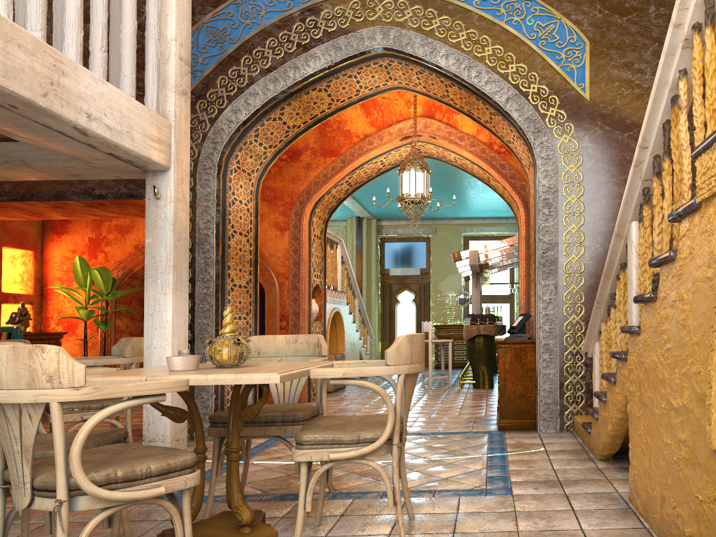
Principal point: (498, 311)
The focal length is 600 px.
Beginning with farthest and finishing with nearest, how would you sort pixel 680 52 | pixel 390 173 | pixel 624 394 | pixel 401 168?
1. pixel 390 173
2. pixel 401 168
3. pixel 624 394
4. pixel 680 52

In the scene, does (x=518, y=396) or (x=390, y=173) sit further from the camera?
(x=390, y=173)

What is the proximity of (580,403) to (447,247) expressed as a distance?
11.7 metres

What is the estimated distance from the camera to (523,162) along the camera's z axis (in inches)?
303

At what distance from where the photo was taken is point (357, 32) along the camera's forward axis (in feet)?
22.1

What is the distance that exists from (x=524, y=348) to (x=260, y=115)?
408 cm

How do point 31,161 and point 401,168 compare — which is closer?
point 31,161

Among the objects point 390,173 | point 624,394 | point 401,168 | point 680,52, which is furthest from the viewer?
point 390,173

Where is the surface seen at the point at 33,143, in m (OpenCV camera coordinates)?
(-3.25, -1.16, 4.11)

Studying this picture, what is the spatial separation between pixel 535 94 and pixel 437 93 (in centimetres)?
148

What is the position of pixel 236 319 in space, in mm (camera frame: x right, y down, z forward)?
(-3190, 105, 7174)

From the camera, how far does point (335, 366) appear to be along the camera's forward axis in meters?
3.70

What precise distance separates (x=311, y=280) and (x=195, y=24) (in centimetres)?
436

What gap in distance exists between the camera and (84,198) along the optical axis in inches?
265

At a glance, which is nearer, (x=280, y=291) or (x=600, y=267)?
(x=600, y=267)

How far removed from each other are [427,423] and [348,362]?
3.92 m

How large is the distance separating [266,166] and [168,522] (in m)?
5.28

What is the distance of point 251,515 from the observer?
319 cm

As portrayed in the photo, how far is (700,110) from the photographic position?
9.49 feet

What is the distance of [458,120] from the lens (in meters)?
9.89

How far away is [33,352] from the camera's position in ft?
7.17

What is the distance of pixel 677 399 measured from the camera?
9.79 feet

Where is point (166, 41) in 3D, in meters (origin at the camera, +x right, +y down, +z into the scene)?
(-2.66, -2.11, 4.65)
